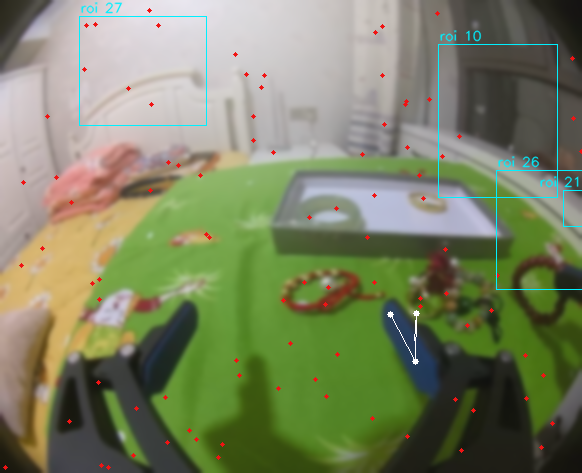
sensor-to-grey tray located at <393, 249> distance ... 0.21 meters
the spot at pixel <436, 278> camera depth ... 0.16 meters
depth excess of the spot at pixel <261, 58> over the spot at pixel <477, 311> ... 0.90 meters
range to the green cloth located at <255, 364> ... 0.14 meters
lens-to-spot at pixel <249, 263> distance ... 0.22 meters
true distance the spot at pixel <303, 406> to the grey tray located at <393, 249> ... 0.16 meters
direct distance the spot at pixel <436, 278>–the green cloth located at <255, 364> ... 0.16 meters
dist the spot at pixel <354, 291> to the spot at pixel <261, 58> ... 1.45 meters
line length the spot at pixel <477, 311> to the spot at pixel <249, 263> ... 0.23 meters
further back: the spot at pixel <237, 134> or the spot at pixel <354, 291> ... the spot at pixel <237, 134>
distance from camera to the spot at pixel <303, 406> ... 0.11 meters
